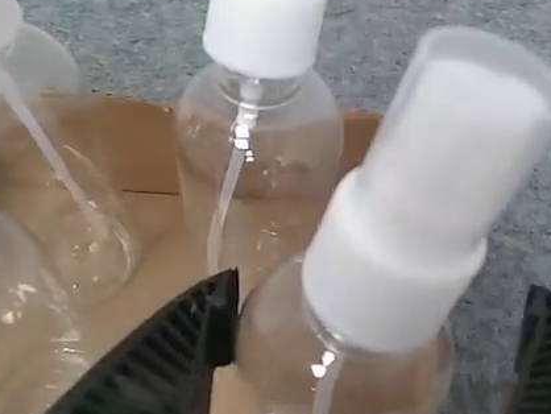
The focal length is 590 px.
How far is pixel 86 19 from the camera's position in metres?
0.36

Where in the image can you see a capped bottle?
[406, 236]

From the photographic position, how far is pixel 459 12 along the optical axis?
0.33m

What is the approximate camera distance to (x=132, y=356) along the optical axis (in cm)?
10.0

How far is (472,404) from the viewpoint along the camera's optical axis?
21.7cm

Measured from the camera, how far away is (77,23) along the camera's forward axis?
35.6 cm

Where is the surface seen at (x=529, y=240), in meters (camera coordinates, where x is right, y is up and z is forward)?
(0.108, -0.014, 0.250)

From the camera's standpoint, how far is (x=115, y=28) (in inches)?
13.91

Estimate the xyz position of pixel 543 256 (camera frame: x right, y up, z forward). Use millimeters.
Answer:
(113, -21, 246)

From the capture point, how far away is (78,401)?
3.51 inches

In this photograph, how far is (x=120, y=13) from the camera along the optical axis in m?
0.36
